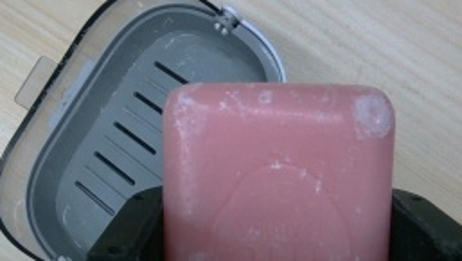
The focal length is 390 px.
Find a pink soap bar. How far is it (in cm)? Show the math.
Position in the image: (277, 179)
Edges: (166, 244), (387, 244)
Size in pixels = 387 - 166 = 221 px
Physical size ~ 4.9 cm
Distance = focal length * physical size / size in pixels = 390 * 4.9 / 221 = 8.6 cm
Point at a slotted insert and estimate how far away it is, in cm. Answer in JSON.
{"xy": [99, 159], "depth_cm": 17.9}
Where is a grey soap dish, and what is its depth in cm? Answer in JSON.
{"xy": [159, 42], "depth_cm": 17.8}
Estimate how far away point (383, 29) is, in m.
0.200
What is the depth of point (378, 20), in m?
0.200
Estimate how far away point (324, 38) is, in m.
0.201
